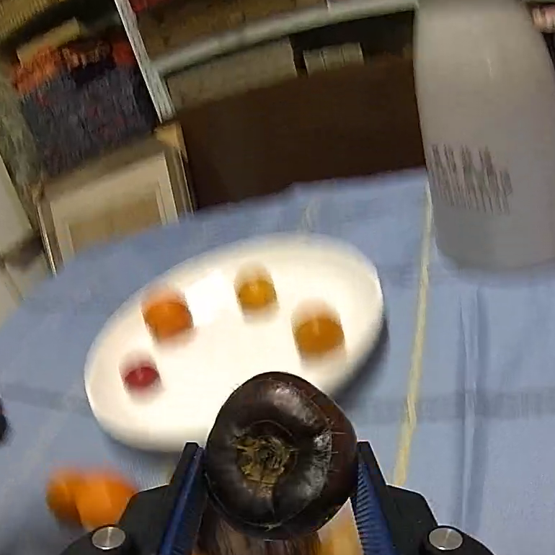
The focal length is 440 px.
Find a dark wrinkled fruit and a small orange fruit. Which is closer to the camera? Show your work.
Dark wrinkled fruit: pixel (282, 445), depth: about 11.0 cm
Small orange fruit: pixel (254, 282), depth: about 39.6 cm
Comparison: 11.0 < 39.6
Closer to the camera: dark wrinkled fruit
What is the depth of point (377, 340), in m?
0.343
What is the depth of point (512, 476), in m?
0.216
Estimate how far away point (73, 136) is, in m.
1.351
